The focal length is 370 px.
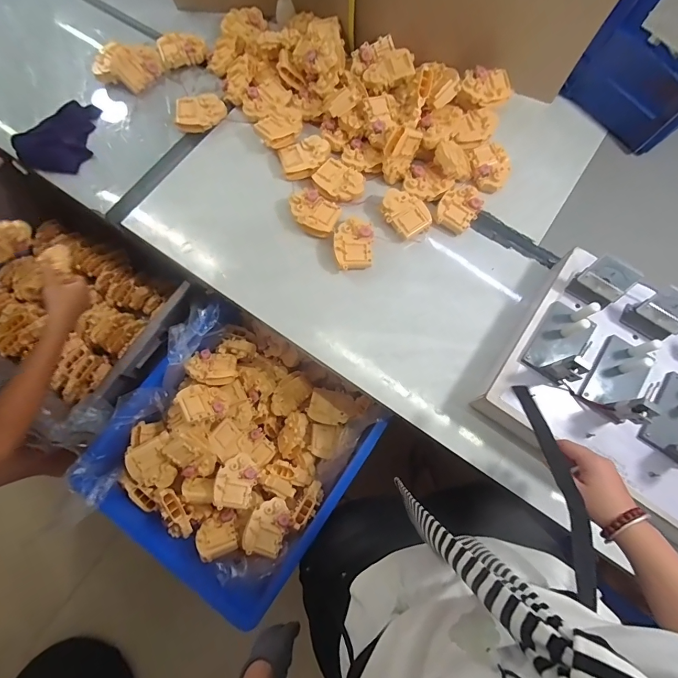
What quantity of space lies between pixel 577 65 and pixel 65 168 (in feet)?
3.29

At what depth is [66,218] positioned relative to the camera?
3.041ft

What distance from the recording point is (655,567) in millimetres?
391

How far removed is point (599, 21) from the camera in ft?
2.13

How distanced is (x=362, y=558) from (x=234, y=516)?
1.036ft

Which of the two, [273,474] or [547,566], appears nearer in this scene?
[547,566]

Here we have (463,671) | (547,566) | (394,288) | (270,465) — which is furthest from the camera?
(270,465)

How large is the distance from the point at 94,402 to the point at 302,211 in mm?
504

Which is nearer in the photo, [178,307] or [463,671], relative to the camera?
[463,671]

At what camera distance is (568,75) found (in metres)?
0.74

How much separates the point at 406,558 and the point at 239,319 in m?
0.57

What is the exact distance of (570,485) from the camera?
1.313ft

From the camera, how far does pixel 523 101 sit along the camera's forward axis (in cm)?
77.3

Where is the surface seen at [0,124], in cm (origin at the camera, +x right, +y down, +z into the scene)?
(-68.1, -43.1, 75.2)

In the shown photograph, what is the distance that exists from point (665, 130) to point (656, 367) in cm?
47.0

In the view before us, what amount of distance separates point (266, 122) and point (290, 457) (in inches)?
26.36

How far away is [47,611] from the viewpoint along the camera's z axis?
1246 millimetres

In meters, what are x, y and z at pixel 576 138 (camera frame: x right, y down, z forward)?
(0.492, -0.415, 0.774)

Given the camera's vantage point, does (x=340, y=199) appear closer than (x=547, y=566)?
No

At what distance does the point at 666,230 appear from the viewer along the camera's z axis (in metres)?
0.79

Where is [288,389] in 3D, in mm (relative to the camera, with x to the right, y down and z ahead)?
(-102, 103, 763)

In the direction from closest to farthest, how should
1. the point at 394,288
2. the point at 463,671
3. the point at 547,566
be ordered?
the point at 463,671 < the point at 547,566 < the point at 394,288

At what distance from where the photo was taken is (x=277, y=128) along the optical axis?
2.352ft
